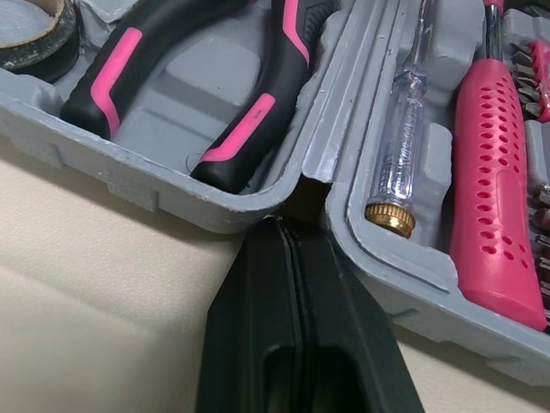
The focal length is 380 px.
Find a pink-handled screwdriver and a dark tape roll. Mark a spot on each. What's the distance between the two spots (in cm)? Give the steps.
Pink-handled screwdriver: pixel (493, 184), depth ≈ 10.4 cm
Dark tape roll: pixel (0, 9), depth ≈ 10.6 cm
Difference across the image ≈ 14.5 cm
Depth difference = 10.6 − 10.4 = 0.2 cm
Distance = √(difference across the image² + depth difference²) = √(14.5² + 0.2²) = 14.5 cm
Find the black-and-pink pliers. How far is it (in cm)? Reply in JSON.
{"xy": [265, 91], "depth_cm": 10.2}
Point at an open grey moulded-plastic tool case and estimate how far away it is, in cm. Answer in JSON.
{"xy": [155, 194], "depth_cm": 8.6}
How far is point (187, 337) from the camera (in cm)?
8.3
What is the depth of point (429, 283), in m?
0.081
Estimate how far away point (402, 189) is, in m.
0.099
